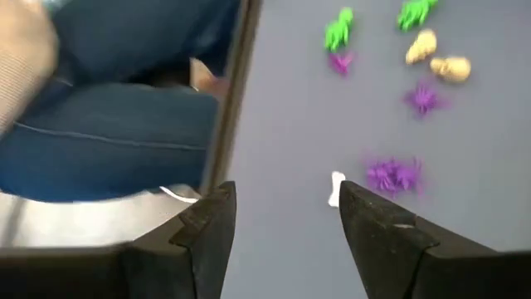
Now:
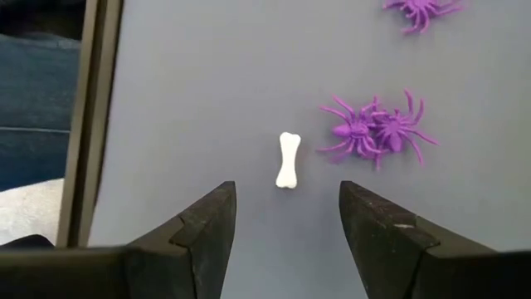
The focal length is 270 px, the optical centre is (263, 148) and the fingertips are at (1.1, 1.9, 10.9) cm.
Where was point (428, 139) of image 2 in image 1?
[427, 183]
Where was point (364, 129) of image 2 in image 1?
[384, 173]
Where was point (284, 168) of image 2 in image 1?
[333, 193]
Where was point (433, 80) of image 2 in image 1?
[431, 146]
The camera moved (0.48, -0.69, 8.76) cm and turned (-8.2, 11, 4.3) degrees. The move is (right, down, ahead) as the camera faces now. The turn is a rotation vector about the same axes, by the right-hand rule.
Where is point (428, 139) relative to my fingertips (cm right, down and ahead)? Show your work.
In image 1: (427, 183)
Lens distortion: small
Without the rotation = (427, 183) rotated by (8.2, -11, -4.3) degrees = (363, 133)
Shift in x = 363 - 428 = -65 px
Pixels from centre = 363 - 263 = 100 px
Depth = (focal length * move right - pixels from centre * move ahead) / shift = (270 * 0.48 - 100 * 8.76) / (-65) = (129.6 - 876) / (-65) = -746.4 / (-65) = 11.5 cm
Right of the camera = (x - centre x) * depth / focal length = (428 - 263) * 11.5 / 270 = 7.0 cm
Down from the camera = (y - centre y) * depth / focal length = (139 - 148) * 11.5 / 270 = -0.4 cm
Offset = (right, down, depth) - fingertips = (7.0, -0.4, 11.5) - (1.1, 1.9, 10.9) = (5.9, -2.3, 0.6) cm
Between the fingers? no
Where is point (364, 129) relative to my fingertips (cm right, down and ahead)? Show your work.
In image 1: (384, 173)
Lens distortion: small
Without the rotation = (384, 173) rotated by (8.2, -11, -4.3) degrees = (326, 127)
Shift in x = 326 - 364 = -38 px
Pixels from centre = 326 - 263 = 63 px
Depth = (focal length * move right - pixels from centre * move ahead) / shift = (270 * 0.48 - 63 * 8.76) / (-38) = (129.6 - 551.88) / (-38) = -422.28 / (-38) = 11.1 cm
Right of the camera = (x - centre x) * depth / focal length = (364 - 263) * 11.1 / 270 = 4.2 cm
Down from the camera = (y - centre y) * depth / focal length = (129 - 148) * 11.1 / 270 = -0.8 cm
Offset = (right, down, depth) - fingertips = (4.2, -0.8, 11.1) - (1.1, 1.9, 10.9) = (3.1, -2.7, 0.2) cm
Between the fingers? no
